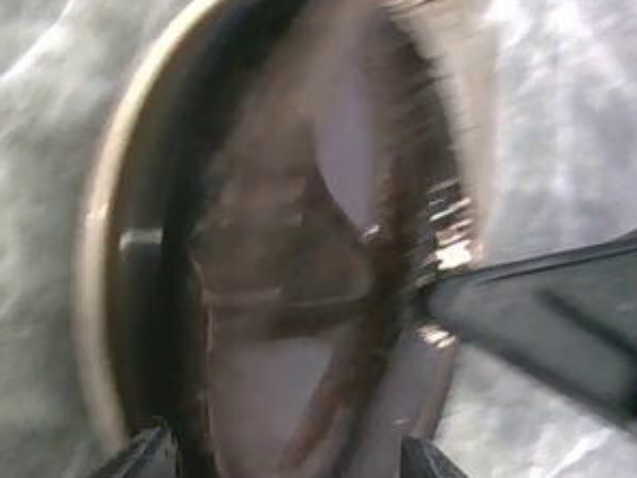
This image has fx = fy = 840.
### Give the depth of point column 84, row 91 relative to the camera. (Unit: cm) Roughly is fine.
20 centimetres.

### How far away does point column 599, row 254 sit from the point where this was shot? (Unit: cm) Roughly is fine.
26 centimetres.

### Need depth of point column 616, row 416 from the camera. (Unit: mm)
251 millimetres.

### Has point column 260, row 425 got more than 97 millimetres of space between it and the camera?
Yes.

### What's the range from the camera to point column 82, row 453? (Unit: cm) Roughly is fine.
20 centimetres.

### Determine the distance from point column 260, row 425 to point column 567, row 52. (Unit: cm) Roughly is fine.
24 centimetres.

